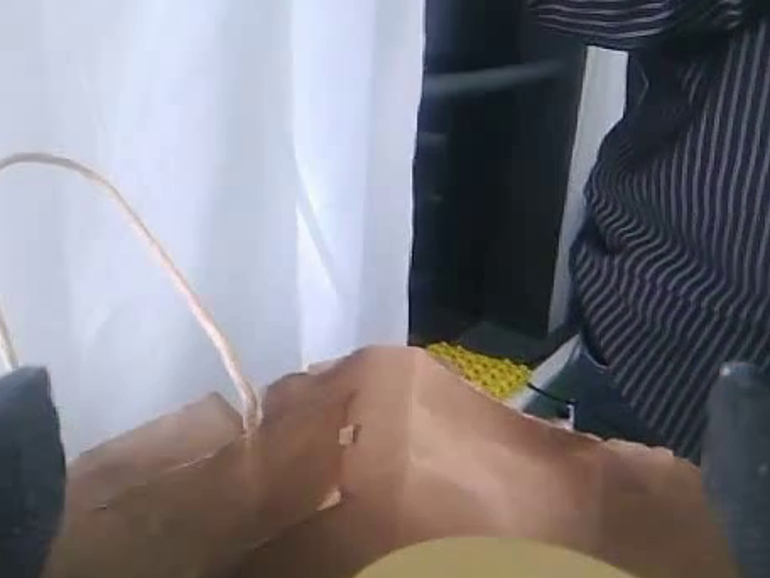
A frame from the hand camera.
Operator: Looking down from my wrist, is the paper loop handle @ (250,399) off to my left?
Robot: Yes.
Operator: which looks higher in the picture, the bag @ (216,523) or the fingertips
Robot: The fingertips.
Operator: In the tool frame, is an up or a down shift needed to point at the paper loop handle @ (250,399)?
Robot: Down.
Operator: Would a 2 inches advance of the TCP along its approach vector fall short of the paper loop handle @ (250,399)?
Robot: Yes.
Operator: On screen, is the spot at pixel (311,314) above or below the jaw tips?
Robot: Above.
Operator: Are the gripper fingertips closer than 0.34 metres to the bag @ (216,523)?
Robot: Yes.
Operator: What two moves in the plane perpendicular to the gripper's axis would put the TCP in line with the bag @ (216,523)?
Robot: 1.9 inches to the left, then 3.9 inches down.
